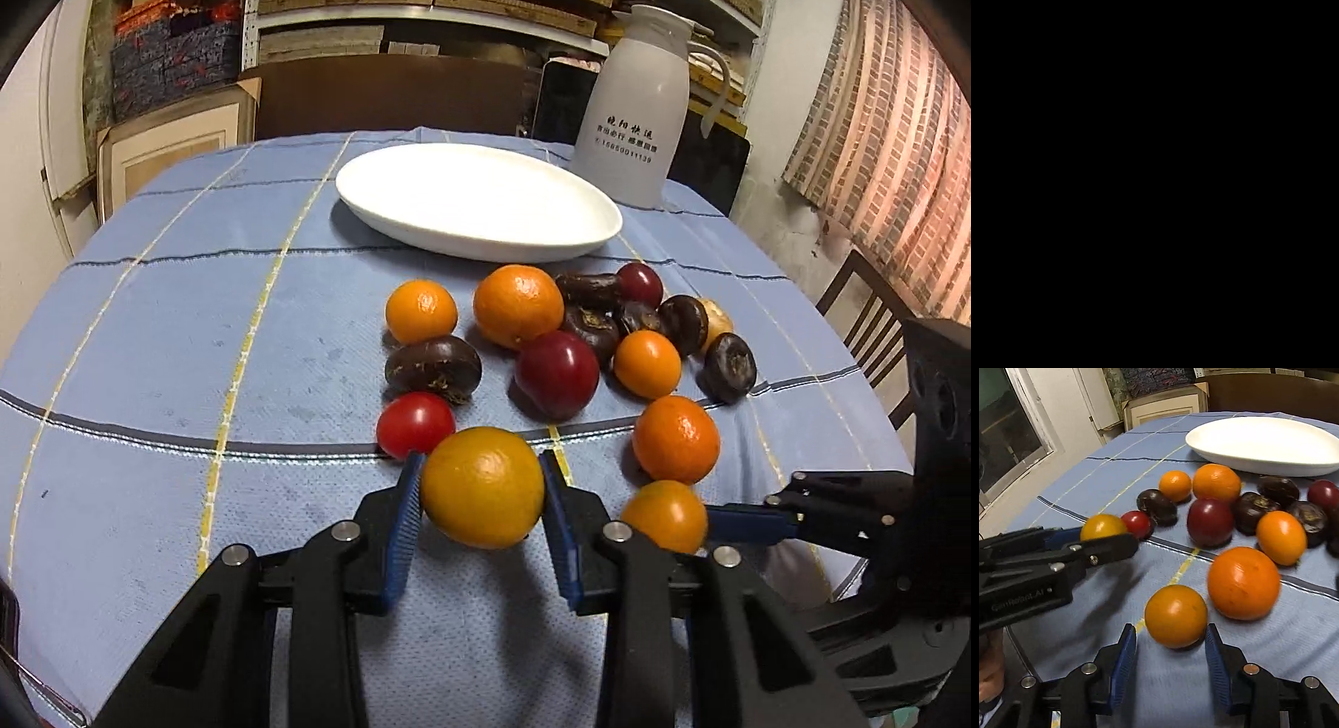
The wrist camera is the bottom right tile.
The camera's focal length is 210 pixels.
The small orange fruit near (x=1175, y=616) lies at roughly 10.7 cm from the camera.
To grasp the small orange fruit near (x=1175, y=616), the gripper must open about 3.5 cm.
